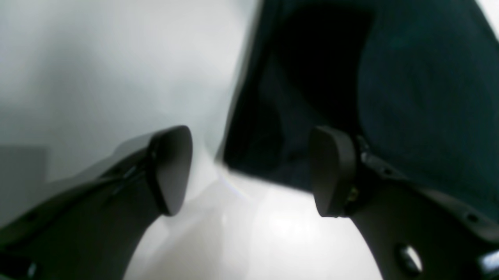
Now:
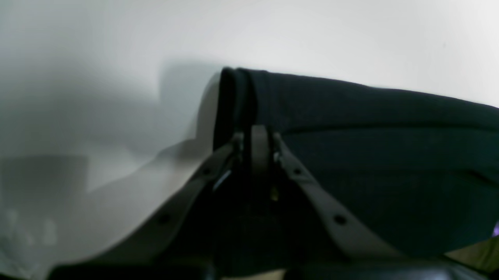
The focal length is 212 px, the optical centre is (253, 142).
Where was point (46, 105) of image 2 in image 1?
out of view
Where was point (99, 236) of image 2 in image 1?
out of view
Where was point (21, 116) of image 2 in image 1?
out of view
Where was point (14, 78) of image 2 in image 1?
out of view
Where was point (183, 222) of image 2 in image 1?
on the gripper
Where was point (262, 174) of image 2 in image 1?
moved
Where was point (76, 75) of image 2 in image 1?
out of view
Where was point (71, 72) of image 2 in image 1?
out of view
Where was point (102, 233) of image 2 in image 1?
out of view
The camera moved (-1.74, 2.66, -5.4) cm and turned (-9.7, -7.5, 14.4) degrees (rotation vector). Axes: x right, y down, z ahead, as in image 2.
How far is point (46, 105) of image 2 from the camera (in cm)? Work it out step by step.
Match in image 1: out of view, so can't triangulate
Depth ≈ 14.0 cm
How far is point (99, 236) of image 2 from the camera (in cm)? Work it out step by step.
Match in image 1: out of view, so can't triangulate
Depth ≈ 16.1 cm
